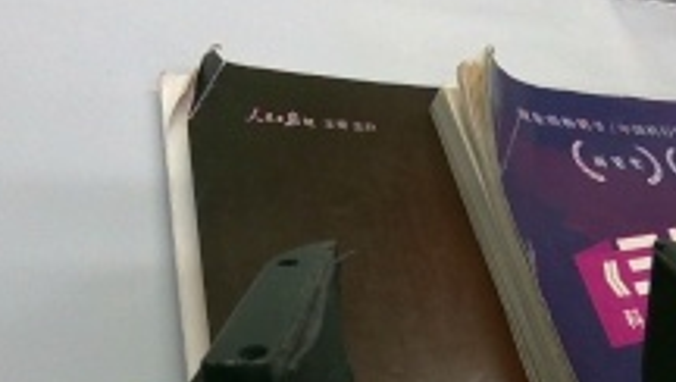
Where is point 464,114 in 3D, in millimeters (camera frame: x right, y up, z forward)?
(33, 19, 173)

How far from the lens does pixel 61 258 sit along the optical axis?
0.458ft

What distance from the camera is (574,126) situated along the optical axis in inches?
7.12

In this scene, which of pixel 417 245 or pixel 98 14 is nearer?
pixel 417 245

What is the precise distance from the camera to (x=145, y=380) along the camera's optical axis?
0.126m

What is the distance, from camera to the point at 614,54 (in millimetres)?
238

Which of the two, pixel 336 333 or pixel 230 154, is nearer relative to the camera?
pixel 336 333

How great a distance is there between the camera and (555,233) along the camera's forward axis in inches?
5.97

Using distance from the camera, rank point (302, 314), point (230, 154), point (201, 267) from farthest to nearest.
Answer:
1. point (230, 154)
2. point (201, 267)
3. point (302, 314)

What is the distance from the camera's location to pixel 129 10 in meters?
0.190

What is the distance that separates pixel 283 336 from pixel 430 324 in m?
0.074

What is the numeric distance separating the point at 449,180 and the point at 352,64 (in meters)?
0.049

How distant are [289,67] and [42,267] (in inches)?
3.30

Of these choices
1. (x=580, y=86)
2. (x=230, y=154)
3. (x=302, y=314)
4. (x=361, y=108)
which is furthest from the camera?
(x=580, y=86)

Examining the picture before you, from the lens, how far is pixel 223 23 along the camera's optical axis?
0.197 metres

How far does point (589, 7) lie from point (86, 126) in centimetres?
18.6

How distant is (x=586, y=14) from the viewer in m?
0.252

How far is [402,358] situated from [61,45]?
0.112 metres

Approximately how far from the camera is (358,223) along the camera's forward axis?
0.155 meters

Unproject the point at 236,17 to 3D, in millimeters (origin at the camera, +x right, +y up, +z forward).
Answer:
(-27, 48, 199)

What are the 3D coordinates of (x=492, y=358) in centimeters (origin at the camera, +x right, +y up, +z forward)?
(3.3, -3.6, 14.0)

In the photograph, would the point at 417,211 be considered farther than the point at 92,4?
No

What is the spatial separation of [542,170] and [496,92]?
0.078 feet
